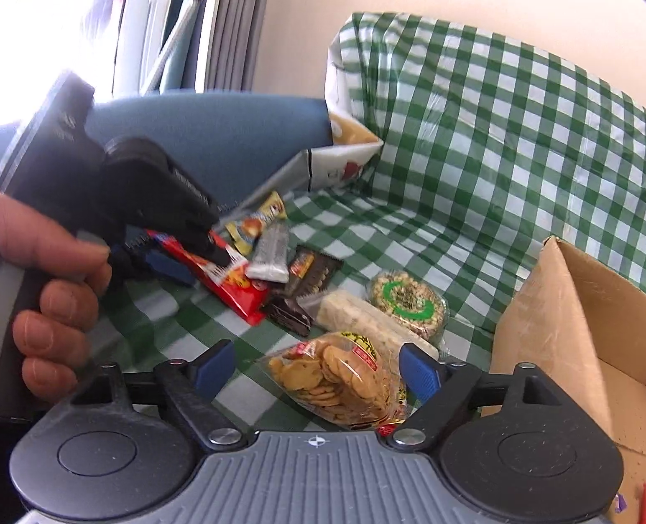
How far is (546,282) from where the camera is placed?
222 mm

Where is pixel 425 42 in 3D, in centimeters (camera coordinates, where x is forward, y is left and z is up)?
(48.6, -20.4, 43.8)

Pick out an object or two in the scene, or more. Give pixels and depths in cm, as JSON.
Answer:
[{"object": "green-checked cloth", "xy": [466, 168], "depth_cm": 46.8}, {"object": "open cardboard box", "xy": [572, 326], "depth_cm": 14.0}]

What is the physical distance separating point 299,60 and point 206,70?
0.993ft

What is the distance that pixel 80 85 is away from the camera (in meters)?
0.110

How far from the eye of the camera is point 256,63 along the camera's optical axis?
2.863 ft

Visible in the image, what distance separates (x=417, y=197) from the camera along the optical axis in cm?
54.6

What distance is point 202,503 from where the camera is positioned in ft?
0.121

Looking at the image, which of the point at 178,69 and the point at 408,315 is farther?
the point at 178,69

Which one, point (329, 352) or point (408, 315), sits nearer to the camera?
point (329, 352)

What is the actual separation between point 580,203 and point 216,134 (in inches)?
23.55

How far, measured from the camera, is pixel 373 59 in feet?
1.653

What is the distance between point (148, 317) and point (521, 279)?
1.696ft

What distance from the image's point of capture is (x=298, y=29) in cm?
75.9

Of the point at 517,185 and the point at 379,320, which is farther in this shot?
the point at 517,185

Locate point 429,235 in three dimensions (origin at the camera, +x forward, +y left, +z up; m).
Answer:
(0.500, -0.177, 0.045)

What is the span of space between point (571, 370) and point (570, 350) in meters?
0.016

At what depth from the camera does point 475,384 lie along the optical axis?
7.6 cm
